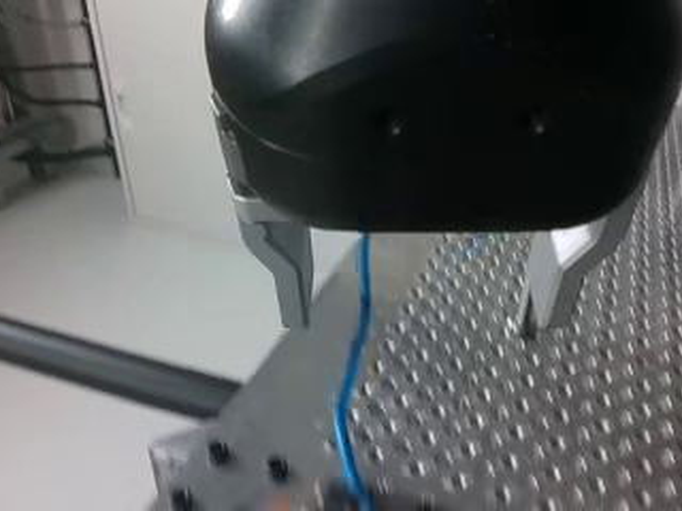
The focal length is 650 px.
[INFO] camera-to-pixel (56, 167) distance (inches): 83
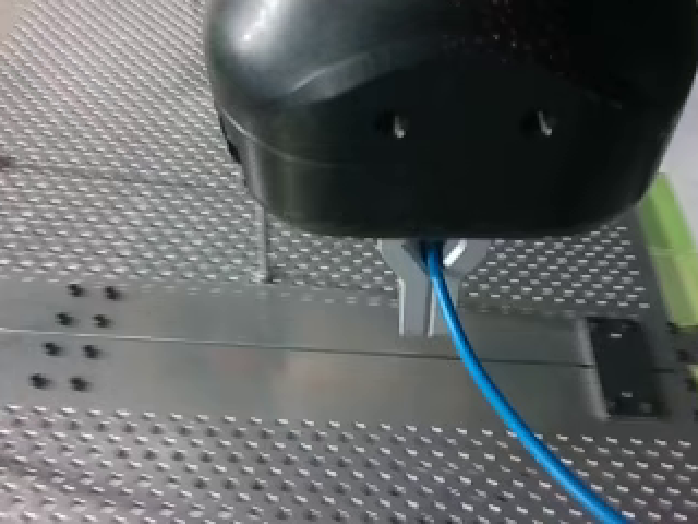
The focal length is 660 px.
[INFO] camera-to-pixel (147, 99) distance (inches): 30
